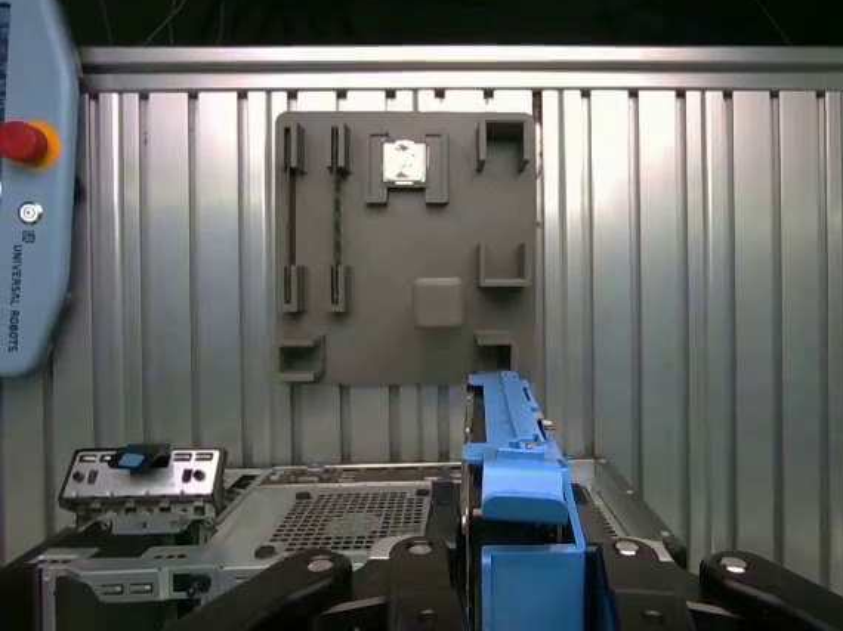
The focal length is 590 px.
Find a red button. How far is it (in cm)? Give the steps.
Position in the image: (24, 144)
Opposite edges: (24, 123), (24, 163)
Size in the image = 163 - 123 = 40 px
Physical size ~ 2.8 cm
Depth = focal length * physical size / size in the image = 590 * 2.8 / 40 = 41.3 cm
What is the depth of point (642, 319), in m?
0.482
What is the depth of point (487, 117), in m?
0.446
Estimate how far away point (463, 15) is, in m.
1.308
